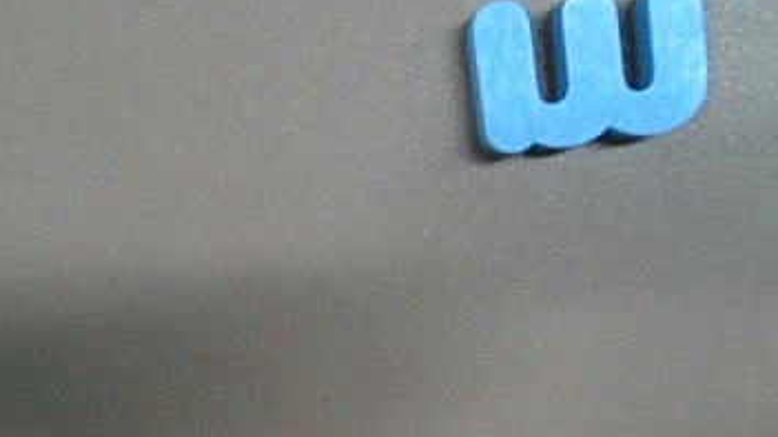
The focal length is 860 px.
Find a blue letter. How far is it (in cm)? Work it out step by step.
Pixel: (597, 103)
Edges: (472, 82), (705, 52)
Span in the image = √((705 − 472)² + (82 − 52)²) = 235 px
True span ≈ 3.7 cm
Depth = focal length × true span / span in the image = 860 × 3.7 / 235 = 13.5 cm
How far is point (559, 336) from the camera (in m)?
0.151
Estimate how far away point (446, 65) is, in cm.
14.4
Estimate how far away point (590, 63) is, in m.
0.137
